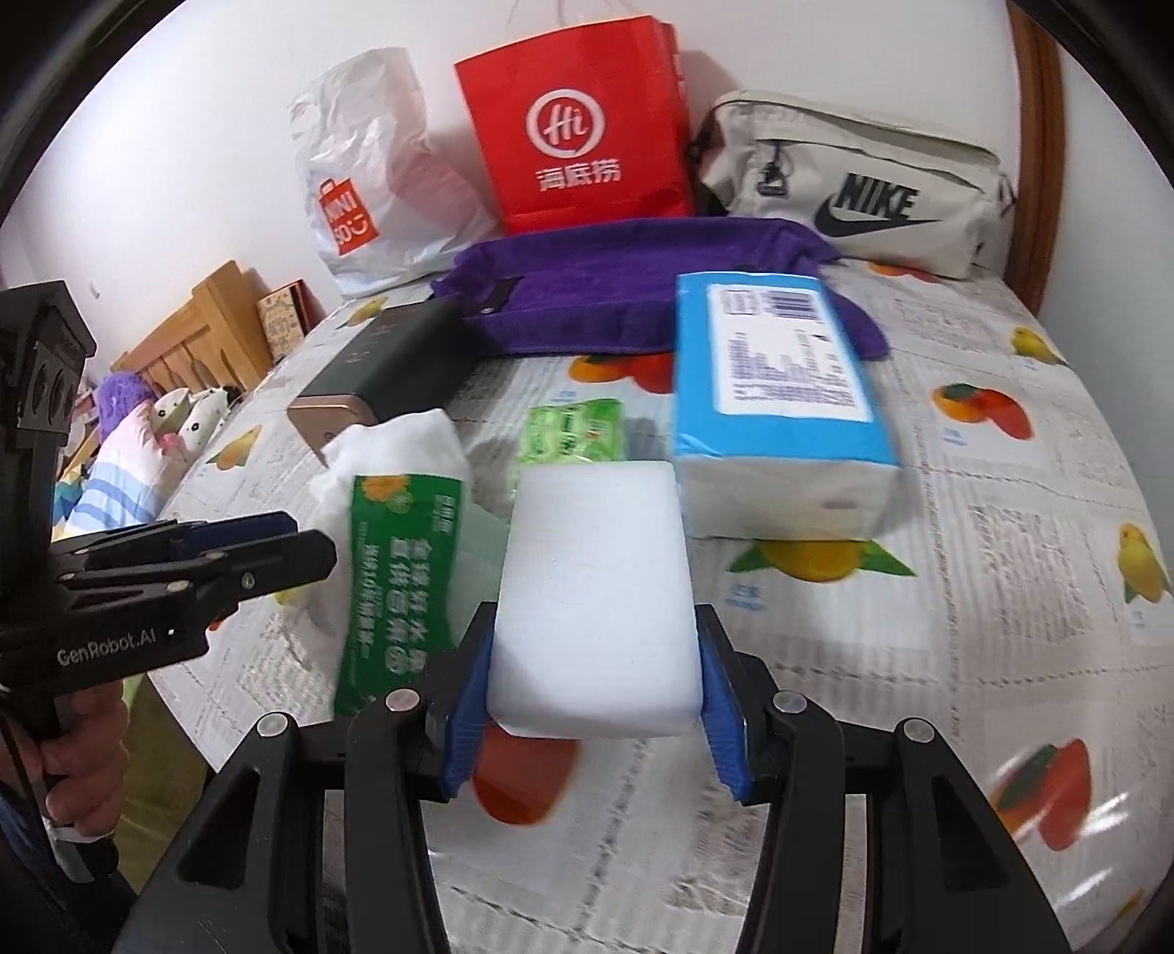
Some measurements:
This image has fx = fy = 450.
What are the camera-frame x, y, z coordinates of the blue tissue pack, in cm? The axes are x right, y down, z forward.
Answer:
(6.7, -2.2, 15.6)
